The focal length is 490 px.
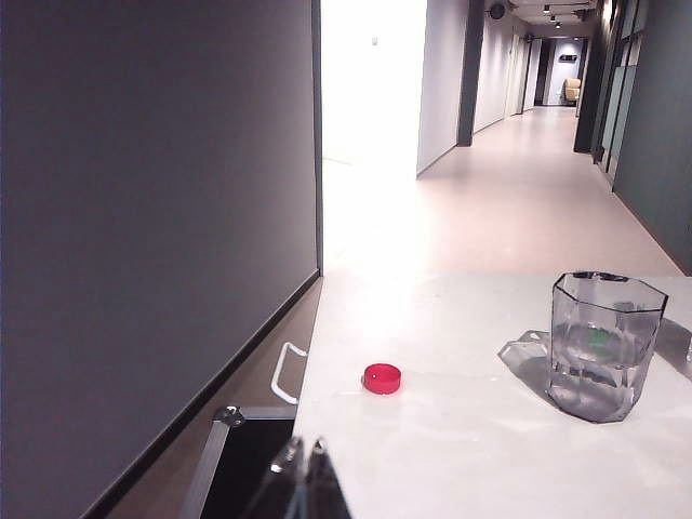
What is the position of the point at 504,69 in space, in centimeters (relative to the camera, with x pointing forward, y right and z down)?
(585.2, 176.9, -226.9)

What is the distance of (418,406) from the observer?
1.400 feet

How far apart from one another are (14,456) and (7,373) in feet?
0.515

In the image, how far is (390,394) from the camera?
44.2cm

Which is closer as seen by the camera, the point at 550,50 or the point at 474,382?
the point at 474,382

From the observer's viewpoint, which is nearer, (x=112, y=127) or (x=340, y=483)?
(x=340, y=483)

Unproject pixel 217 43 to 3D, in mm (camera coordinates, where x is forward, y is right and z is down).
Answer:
(1396, -389, -614)

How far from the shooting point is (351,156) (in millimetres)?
4476

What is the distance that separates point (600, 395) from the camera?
39.5cm

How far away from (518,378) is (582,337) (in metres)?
0.100

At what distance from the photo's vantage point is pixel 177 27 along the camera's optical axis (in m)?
1.205

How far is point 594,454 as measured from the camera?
0.372 metres

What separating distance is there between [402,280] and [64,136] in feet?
2.174

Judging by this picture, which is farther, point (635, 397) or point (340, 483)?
point (635, 397)

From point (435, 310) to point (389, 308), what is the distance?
0.183 ft

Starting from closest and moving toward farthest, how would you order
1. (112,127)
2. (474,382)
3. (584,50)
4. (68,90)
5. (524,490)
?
(524,490)
(474,382)
(68,90)
(112,127)
(584,50)

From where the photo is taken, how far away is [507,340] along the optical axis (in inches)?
21.13

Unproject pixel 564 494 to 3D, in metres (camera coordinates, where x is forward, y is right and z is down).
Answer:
(0.335, 0.142, 0.159)

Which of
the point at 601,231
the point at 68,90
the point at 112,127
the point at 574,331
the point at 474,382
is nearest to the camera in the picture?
the point at 574,331

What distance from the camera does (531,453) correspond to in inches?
14.67

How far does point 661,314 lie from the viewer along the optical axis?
361 millimetres

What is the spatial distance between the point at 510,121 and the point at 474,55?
1.581 m

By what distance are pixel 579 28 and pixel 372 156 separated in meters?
3.222
